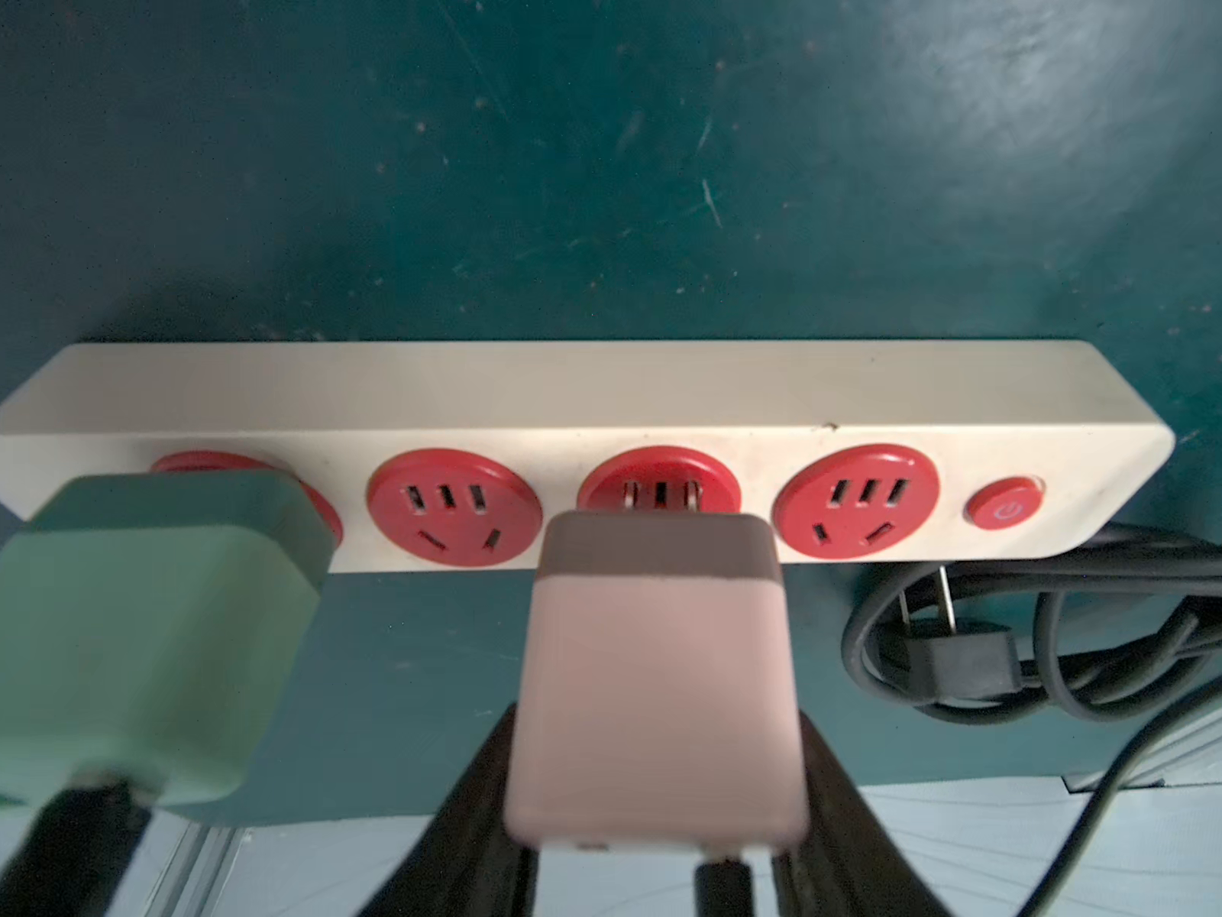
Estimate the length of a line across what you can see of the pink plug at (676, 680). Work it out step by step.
True size ≈ 3.9 cm
Opposite edges: (522, 676), (793, 684)
Size in pixels = √((793 − 522)² + (684 − 676)²) = 271 px
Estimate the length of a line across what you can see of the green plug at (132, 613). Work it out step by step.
True size ≈ 4.9 cm
Opposite edges: (129, 474), (136, 794)
Size in pixels = √((136 − 129)² + (794 − 474)²) = 320 px
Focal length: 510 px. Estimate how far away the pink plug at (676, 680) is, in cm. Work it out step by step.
Depth = focal length × true size / size in pixels = 510 × 3.9 / 271 = 7.3 cm
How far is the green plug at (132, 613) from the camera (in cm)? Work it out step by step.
Depth = focal length × true size / size in pixels = 510 × 4.9 / 320 = 7.8 cm
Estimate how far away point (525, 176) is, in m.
0.09
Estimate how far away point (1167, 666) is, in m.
0.21
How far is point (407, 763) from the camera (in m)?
0.31
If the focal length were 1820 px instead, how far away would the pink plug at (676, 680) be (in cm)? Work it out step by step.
Depth = focal length × true size / size in pixels = 1820 × 3.9 / 271 = 26.2 cm
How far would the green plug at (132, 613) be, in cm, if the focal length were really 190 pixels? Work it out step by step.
Depth = focal length × true size / size in pixels = 190 × 4.9 / 320 = 2.9 cm
